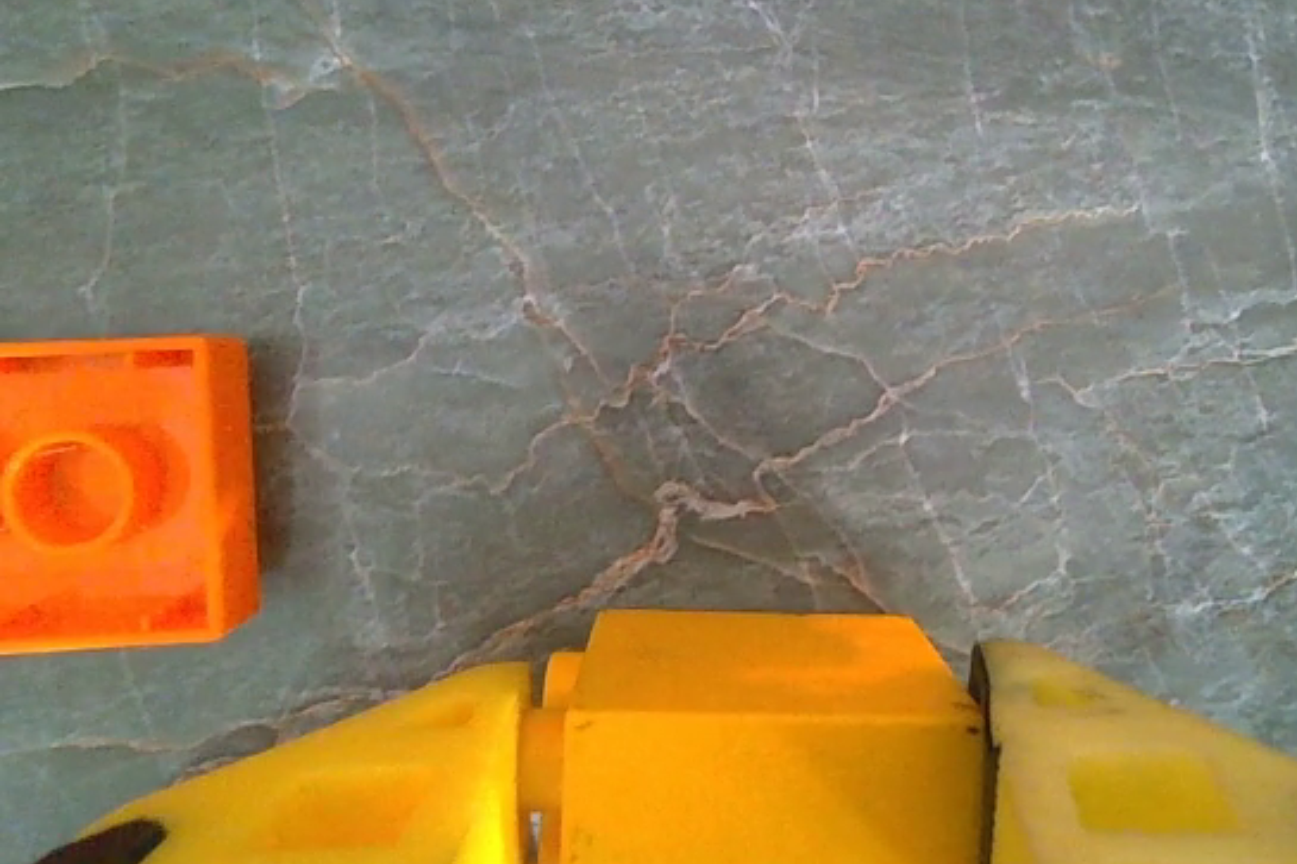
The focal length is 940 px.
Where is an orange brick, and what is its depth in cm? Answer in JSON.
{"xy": [120, 527], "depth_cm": 9.6}
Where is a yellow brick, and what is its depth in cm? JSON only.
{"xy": [750, 798], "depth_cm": 7.9}
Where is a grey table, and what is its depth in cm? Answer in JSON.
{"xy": [1000, 144], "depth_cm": 11.5}
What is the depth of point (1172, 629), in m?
0.119
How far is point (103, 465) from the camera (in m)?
0.100
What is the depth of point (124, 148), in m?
0.108
